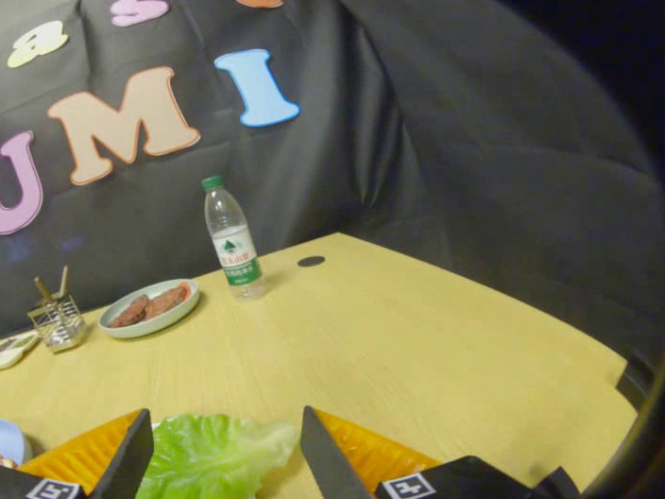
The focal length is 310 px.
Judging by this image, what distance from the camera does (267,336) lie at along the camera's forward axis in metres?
0.366

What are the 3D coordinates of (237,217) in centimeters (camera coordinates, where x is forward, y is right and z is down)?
(48.6, -15.1, -6.1)

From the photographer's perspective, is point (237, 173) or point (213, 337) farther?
point (237, 173)

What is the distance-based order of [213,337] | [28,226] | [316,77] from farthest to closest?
[316,77], [28,226], [213,337]

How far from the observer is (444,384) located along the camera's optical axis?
0.241 m

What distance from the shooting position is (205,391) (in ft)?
0.875

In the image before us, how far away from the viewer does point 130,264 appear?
714 mm

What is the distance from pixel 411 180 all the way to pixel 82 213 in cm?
99.2

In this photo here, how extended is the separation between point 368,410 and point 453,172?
85.2cm

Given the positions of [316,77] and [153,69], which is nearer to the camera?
[153,69]

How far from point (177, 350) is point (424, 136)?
0.948 m

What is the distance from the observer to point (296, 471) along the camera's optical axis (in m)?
0.162

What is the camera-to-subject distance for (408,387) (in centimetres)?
24.5

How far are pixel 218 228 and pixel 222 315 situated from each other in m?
0.161

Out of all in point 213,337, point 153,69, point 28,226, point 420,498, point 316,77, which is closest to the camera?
point 420,498

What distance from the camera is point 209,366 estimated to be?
0.315 m

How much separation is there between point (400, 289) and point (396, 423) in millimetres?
256

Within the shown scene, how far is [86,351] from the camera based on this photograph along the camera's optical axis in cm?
37.7

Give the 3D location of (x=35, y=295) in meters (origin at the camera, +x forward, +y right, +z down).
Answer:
(0.578, -0.838, 0.120)

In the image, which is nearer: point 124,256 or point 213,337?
point 213,337

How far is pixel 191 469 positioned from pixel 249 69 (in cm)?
102.8

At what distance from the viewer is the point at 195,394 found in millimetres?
263

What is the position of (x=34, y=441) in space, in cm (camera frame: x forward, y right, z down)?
(15.7, -32.3, 25.0)
